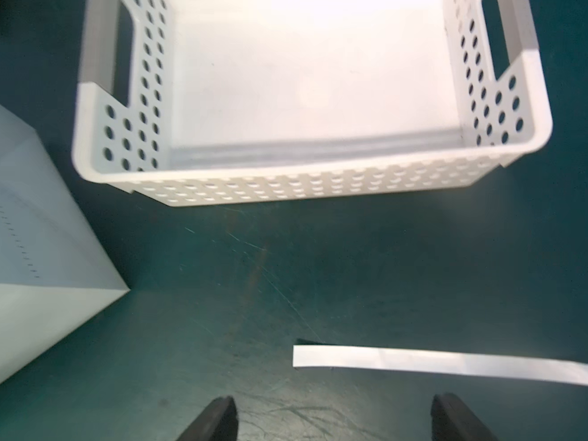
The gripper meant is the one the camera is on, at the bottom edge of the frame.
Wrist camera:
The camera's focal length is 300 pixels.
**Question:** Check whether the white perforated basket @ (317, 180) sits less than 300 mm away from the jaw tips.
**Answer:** yes

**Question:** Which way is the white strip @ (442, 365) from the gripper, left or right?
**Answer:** right

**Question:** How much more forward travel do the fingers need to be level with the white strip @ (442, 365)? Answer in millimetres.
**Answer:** ~118 mm

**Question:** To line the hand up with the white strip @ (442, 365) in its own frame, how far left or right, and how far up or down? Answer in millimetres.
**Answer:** right by 88 mm, down by 99 mm

